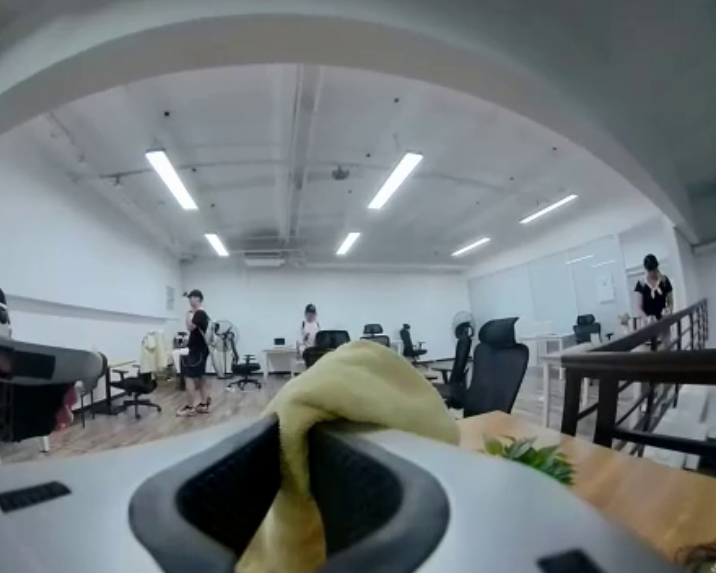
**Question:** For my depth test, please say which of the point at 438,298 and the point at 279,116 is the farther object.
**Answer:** point at 438,298

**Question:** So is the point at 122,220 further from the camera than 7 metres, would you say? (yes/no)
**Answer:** no

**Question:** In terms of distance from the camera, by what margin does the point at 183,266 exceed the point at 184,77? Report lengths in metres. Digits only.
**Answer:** 3.34

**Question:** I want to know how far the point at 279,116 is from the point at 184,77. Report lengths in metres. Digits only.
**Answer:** 1.04

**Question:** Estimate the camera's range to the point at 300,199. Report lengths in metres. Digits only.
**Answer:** 4.05

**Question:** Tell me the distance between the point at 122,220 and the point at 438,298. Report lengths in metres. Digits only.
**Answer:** 7.07

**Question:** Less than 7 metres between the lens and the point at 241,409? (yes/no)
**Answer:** yes

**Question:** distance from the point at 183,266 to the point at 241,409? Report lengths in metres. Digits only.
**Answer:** 3.81

